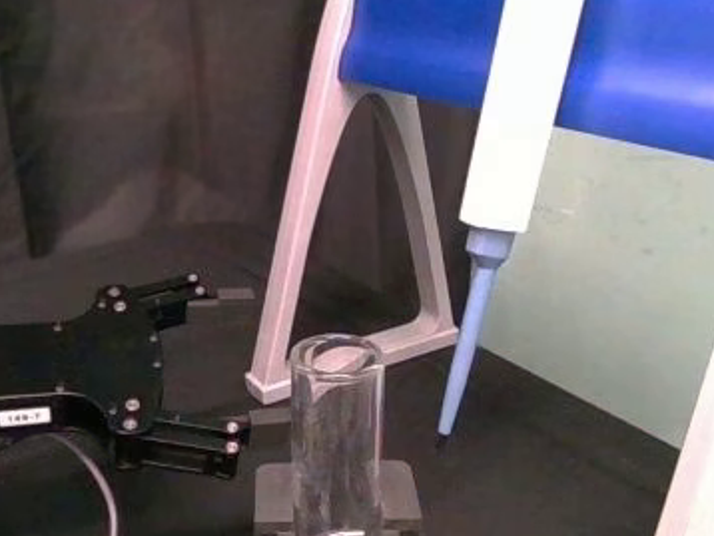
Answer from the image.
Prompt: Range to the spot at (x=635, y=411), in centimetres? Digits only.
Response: 85.8

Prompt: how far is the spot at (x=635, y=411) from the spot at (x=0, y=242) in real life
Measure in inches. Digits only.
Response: 26.0

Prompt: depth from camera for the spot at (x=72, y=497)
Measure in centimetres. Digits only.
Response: 41.6

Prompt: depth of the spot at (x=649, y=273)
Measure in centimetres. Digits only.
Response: 80.2

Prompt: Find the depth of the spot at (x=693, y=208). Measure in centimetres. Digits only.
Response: 74.6

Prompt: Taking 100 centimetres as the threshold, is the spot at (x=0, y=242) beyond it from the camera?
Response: No

